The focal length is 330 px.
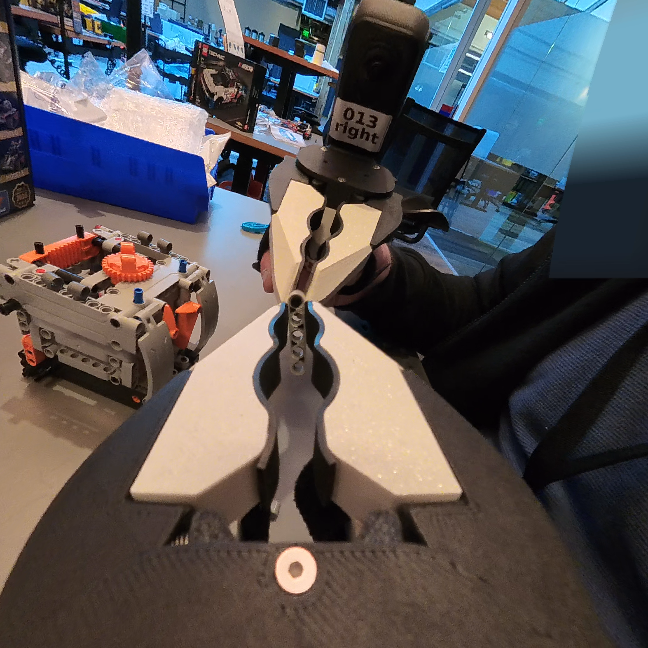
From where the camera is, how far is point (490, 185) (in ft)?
13.083

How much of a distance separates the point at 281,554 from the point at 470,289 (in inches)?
15.93

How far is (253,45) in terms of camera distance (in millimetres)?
2275

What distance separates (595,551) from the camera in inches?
7.91

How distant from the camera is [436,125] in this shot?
175.5 centimetres

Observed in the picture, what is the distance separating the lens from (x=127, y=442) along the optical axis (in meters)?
0.069

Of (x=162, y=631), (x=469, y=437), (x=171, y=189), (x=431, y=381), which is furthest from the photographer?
(x=171, y=189)

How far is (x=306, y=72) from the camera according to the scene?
2520mm

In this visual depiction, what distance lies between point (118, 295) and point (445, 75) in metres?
5.624

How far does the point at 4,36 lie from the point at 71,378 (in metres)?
0.344

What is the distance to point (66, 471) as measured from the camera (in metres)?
0.187

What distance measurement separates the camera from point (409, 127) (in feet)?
5.719

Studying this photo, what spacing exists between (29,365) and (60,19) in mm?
3077

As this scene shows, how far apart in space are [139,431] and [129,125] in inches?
21.50

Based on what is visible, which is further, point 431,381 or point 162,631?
point 431,381

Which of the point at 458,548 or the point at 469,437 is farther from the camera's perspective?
the point at 469,437

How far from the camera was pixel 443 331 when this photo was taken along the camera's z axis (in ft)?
1.289

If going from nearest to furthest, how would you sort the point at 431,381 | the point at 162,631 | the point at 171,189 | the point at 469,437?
the point at 162,631, the point at 469,437, the point at 431,381, the point at 171,189

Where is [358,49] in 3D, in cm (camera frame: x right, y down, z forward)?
(1.8, -15.5, 20.0)

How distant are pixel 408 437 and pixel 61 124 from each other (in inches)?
21.47

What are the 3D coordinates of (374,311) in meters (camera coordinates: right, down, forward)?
(0.053, -0.012, 0.369)

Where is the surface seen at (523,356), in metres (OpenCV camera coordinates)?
(0.169, 0.029, 0.298)

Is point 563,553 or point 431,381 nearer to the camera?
point 563,553
